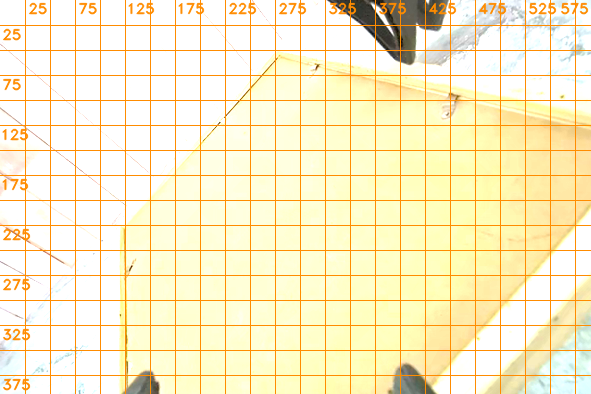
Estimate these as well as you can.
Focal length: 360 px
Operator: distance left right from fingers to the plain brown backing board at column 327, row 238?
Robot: Right by 3.7 centimetres.
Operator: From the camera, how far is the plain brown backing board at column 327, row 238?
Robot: 23.6 centimetres.
